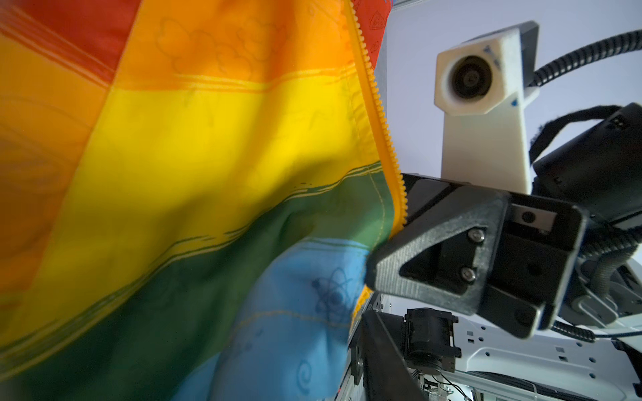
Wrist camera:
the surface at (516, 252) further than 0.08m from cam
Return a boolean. true
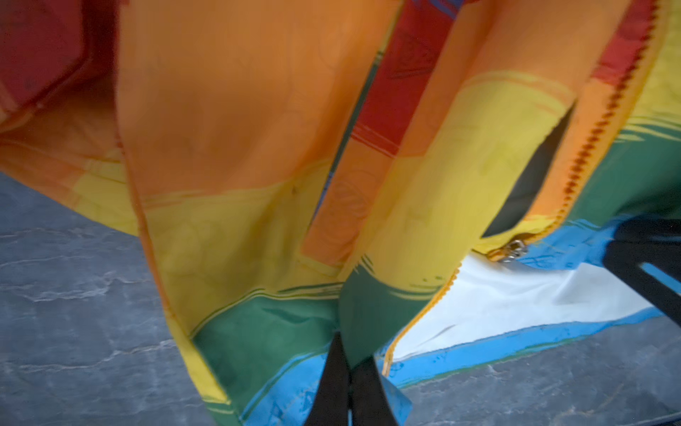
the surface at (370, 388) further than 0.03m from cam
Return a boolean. true
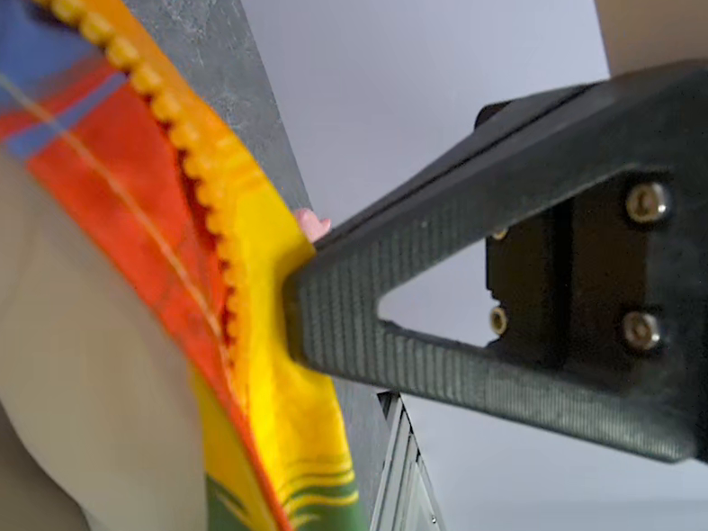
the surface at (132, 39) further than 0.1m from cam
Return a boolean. false
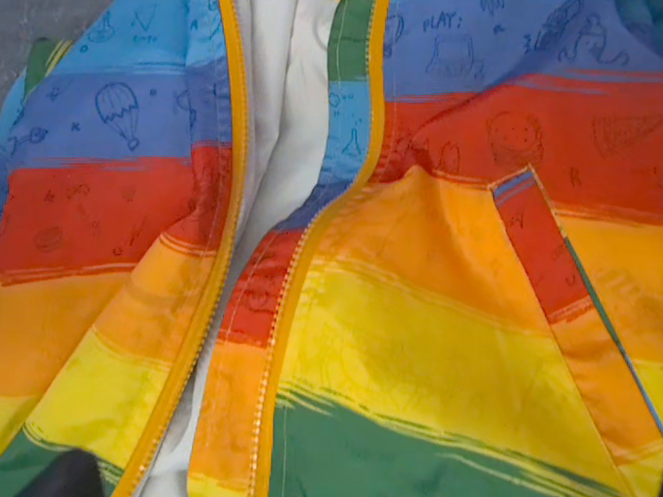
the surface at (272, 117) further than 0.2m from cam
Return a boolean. true
